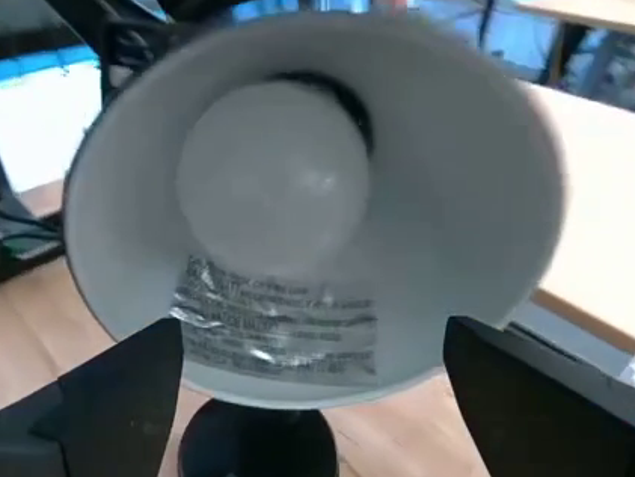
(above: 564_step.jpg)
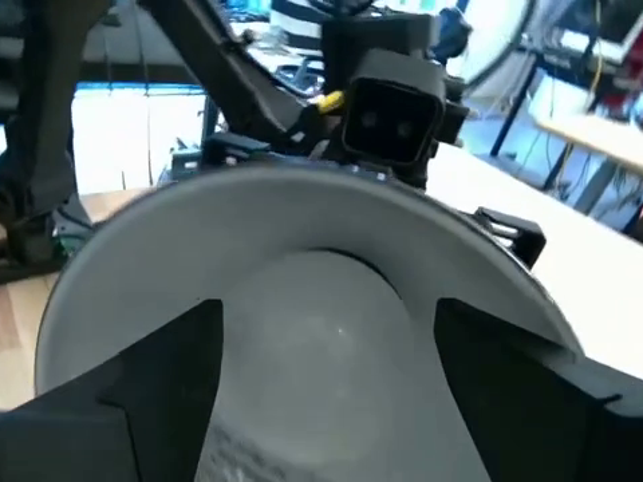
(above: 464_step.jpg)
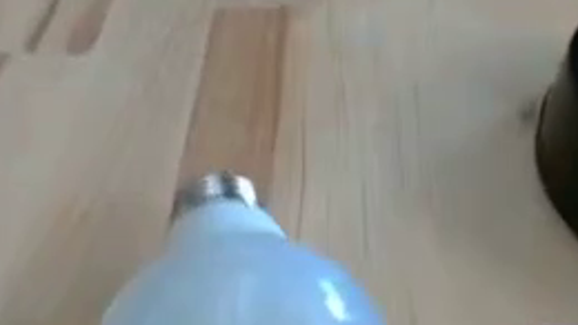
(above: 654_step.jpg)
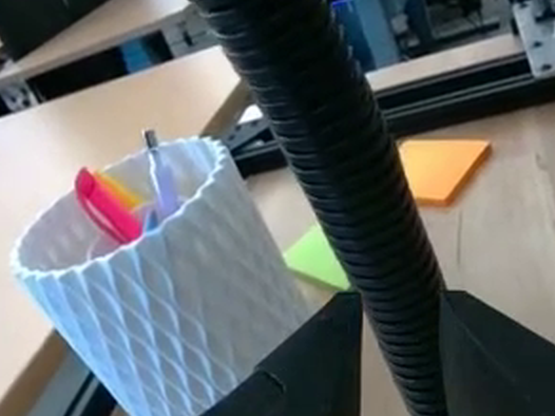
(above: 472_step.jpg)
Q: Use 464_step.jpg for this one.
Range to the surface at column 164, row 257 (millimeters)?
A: 106 mm.
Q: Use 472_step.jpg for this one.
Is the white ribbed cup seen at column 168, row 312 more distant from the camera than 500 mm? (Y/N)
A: N.
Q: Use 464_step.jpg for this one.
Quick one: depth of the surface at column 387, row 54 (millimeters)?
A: 233 mm.
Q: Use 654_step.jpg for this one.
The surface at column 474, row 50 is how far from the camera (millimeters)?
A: 275 mm.
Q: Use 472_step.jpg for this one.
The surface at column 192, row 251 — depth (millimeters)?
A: 281 mm.
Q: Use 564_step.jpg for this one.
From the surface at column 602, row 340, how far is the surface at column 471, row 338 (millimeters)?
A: 609 mm.
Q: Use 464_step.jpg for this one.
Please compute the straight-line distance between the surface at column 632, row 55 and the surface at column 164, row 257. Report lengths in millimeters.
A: 3689 mm.
